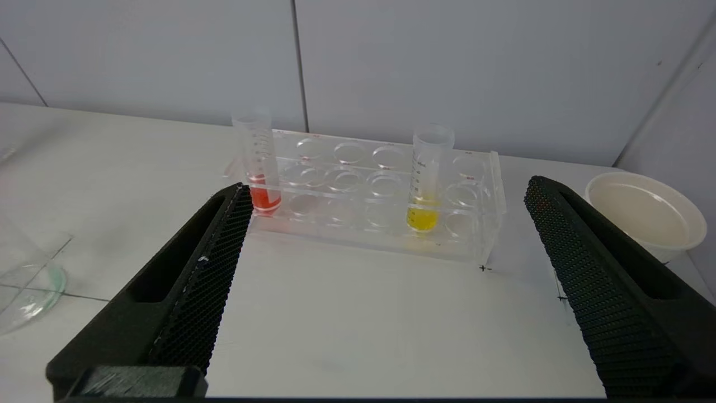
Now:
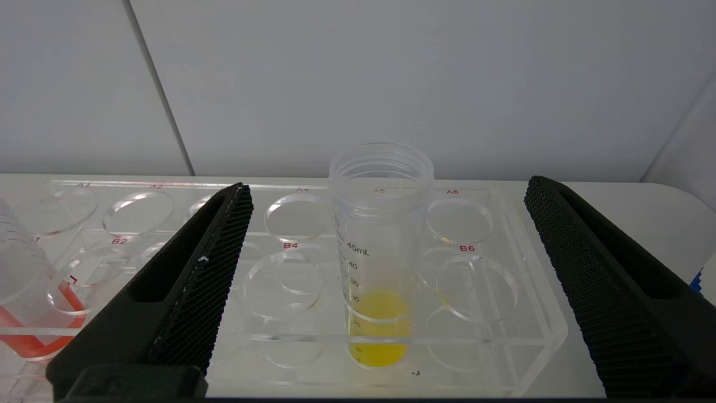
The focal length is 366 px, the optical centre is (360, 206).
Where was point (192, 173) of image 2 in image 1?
[308, 133]
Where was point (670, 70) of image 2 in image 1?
[629, 93]
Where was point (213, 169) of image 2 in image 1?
[322, 131]
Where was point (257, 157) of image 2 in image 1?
[352, 125]
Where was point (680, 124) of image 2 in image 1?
[640, 129]
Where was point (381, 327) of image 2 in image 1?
[425, 205]
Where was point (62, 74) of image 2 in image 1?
[247, 66]
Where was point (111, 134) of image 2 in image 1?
[264, 103]
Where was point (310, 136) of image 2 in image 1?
[387, 115]
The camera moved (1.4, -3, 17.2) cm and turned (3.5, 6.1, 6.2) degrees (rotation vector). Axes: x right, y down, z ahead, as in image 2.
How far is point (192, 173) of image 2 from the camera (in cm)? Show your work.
Same point in image 1: (308, 133)
Lens distortion: small
Without the rotation = (308, 133) rotated by (-3.5, -6.1, -6.2) degrees = (262, 163)
Parallax in x = 262 - 192 = 70 px
Pixels from centre = 262 - 360 = -98 px
Depth = (focal length × move right - pixels from centre × move ahead) / parallax = (366 × 1.4 - (-98) × 17.2) / 70 = (512.4 - (-1685.6)) / 70 = 2198 / 70 = 31.4 cm
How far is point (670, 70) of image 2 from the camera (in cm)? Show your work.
Same point in image 1: (629, 93)
Lens distortion: small
Without the rotation = (629, 93) rotated by (-3.5, -6.1, -6.2) degrees = (558, 100)
Parallax in x = 558 - 670 = -112 px
Pixels from centre = 558 - 360 = 198 px
Depth = (focal length × move right - pixels from centre × move ahead) / parallax = (366 × 1.4 - 198 × 17.2) / (-112) = (512.4 - 3405.6) / (-112) = -2893.2 / (-112) = 25.8 cm
